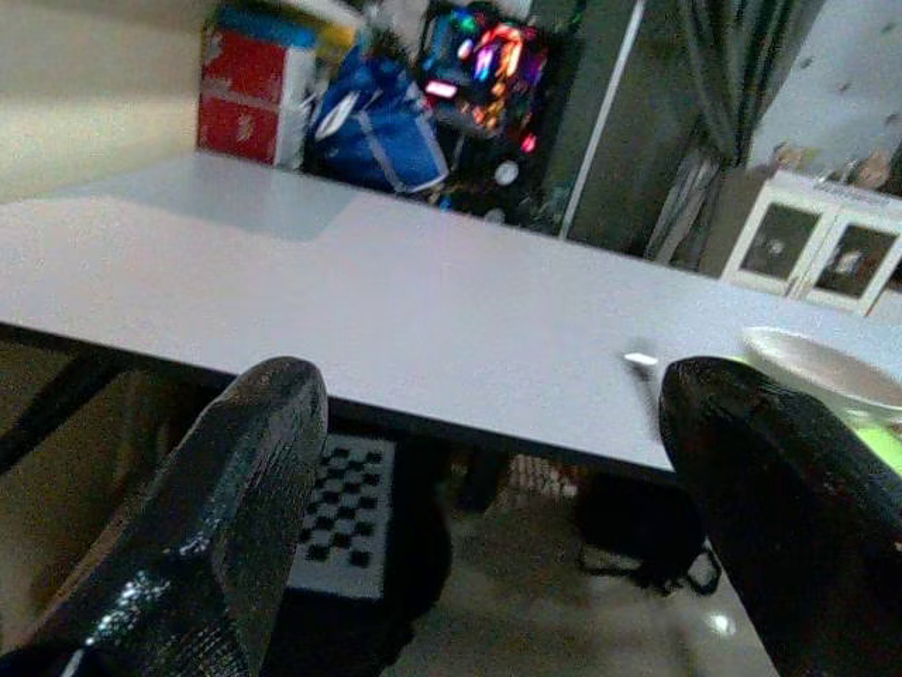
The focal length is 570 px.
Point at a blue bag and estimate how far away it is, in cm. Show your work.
Pixel: (374, 127)
Endpoints: (323, 102), (440, 148)
Span in pixels = sqrt((440 - 323)^2 + (148 - 102)^2) = 126 px
Physical span: about 23.6 cm
Distance = focal length * physical span / span in pixels = 570 * 23.6 / 126 = 106.8 cm
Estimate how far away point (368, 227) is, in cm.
80.9
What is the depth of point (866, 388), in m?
0.546
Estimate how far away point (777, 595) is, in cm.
7.2
